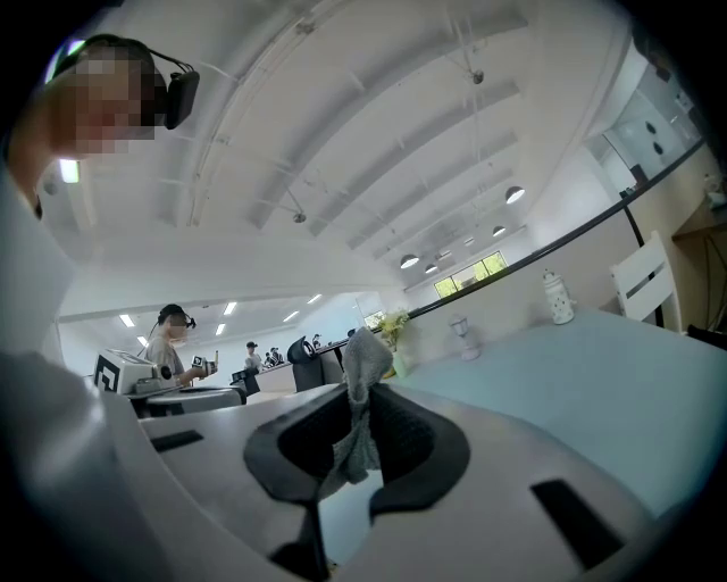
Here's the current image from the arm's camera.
Q1. depth from camera for the cloth near (362, 398)
Reply in plain English.
A1. Depth: 0.09 m.

Q2. So how far away from us is the spot at (393, 230) in this picture? Reply in plain English.
A2. It's 4.90 m away.

Q3. From the cloth near (362, 398), how far is the spot at (327, 314)? Reply in plain English.
A3. Around 5.76 m, point to point.

Q4. Judging by depth only, is the spot at (441, 148) nearer to the viewer than the spot at (304, 415)? Return a boolean.
A4. false

Q5. Given 4 m, is the spot at (473, 230) nearer the camera than that? Return a boolean.
A5. false

Q6. camera to the spot at (327, 314) distance pls
Reply in plain English.
A6. The spot at (327, 314) sits about 5.69 m away.

Q7. which of the spot at (247, 180) and the spot at (275, 290) does the camera see from farther away
Reply in plain English.
A7. Farther: the spot at (275, 290)

